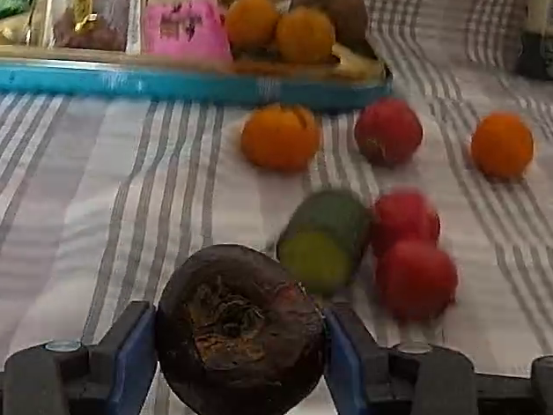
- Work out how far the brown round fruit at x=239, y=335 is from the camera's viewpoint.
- roughly 13.7 centimeters
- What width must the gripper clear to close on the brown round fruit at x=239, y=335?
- roughly 4.0 centimeters
